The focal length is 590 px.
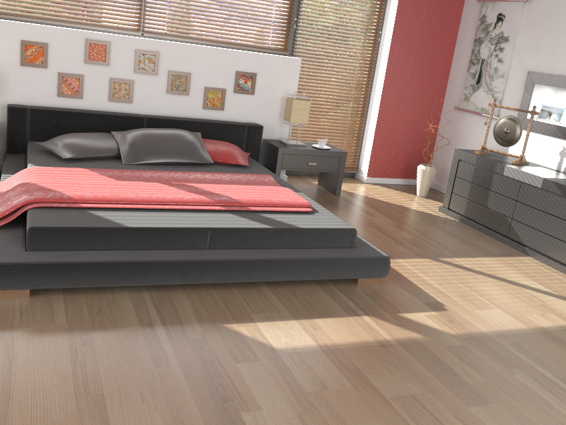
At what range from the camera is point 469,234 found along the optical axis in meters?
4.96

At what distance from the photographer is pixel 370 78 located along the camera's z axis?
20.4 feet

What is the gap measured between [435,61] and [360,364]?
443 cm

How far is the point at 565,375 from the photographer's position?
2.83m

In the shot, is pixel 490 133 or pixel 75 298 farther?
pixel 490 133

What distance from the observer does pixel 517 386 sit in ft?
8.74

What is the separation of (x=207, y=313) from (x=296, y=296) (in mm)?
566

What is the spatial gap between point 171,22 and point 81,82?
100 centimetres

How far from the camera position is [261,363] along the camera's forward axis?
2.54 m

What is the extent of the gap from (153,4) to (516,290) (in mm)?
3757

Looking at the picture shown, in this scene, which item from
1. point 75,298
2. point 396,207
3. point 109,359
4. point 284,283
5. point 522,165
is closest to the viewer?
point 109,359

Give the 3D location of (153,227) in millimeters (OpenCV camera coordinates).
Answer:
(-681, 77, 3089)

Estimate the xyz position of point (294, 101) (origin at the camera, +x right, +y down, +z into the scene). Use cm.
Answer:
(10, -100, 533)

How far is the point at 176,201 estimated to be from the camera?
3.47 m

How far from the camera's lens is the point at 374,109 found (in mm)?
6232

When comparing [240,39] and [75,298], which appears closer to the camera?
[75,298]

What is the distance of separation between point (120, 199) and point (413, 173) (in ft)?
13.2

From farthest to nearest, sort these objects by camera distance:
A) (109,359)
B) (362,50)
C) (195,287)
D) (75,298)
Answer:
1. (362,50)
2. (195,287)
3. (75,298)
4. (109,359)

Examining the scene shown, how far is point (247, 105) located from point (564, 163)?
2806 mm

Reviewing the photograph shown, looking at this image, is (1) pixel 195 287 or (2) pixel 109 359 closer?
(2) pixel 109 359

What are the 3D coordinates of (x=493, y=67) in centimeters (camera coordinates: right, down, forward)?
(204, -141, 574)

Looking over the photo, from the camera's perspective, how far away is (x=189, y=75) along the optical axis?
518 cm

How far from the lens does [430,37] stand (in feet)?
20.1
